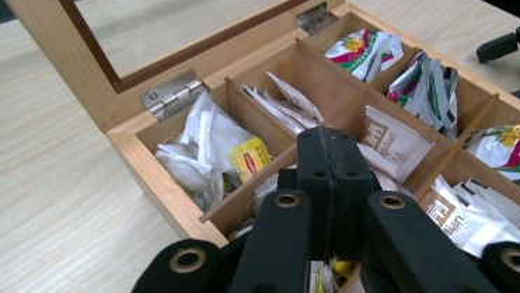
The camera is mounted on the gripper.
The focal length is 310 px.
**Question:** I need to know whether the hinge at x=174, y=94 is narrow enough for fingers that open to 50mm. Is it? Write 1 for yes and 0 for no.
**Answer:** 1

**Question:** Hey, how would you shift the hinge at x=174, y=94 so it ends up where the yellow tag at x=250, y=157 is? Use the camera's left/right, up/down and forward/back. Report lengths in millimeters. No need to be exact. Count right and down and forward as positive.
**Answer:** (50, 40, -7)

